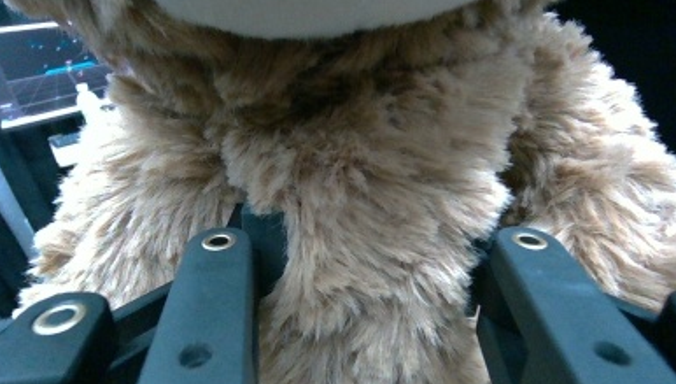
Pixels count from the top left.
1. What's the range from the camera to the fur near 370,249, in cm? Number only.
7.6
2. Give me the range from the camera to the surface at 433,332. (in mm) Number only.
76
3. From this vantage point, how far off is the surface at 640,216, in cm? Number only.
9.3
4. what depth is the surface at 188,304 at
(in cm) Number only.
5.8
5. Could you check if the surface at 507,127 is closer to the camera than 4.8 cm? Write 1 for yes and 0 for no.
0
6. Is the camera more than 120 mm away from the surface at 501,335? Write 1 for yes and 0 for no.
0
